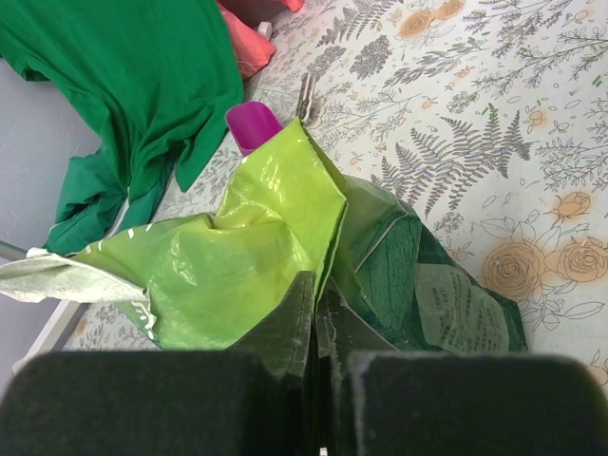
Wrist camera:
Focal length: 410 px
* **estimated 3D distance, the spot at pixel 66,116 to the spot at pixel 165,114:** 22.8 centimeters
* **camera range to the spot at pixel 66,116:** 79.5 centimeters
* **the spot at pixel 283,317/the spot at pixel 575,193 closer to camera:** the spot at pixel 283,317
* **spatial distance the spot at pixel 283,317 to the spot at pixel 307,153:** 5.3 centimeters
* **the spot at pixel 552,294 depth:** 24.6 centimeters
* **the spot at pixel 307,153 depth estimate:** 12.8 centimeters
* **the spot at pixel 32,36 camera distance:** 67.8 centimeters
